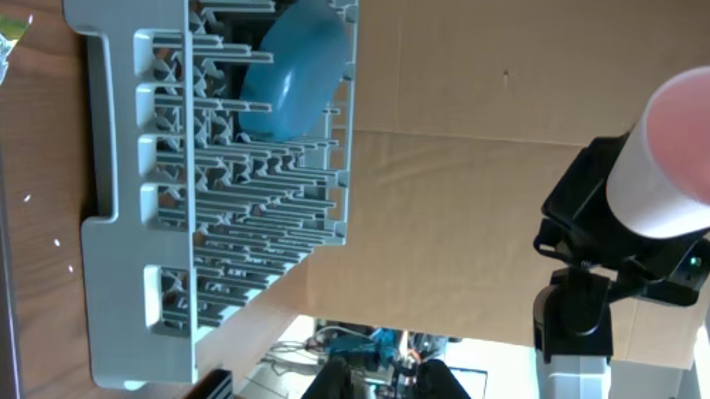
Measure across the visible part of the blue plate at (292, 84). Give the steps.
Real span: about 18.1 cm
Edges: (263, 137), (329, 5)
Apparent span = sqrt((329 - 263)^2 + (137 - 5)^2) = 148 px
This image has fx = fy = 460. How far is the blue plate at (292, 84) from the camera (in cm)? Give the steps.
Depth = focal length * real span / apparent span = 460 * 18.1 / 148 = 56.3 cm
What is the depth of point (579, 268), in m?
0.402
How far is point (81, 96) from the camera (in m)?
0.374
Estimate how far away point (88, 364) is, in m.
0.413
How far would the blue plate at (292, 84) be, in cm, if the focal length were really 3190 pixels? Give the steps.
Depth = focal length * real span / apparent span = 3190 * 18.1 / 148 = 390.1 cm
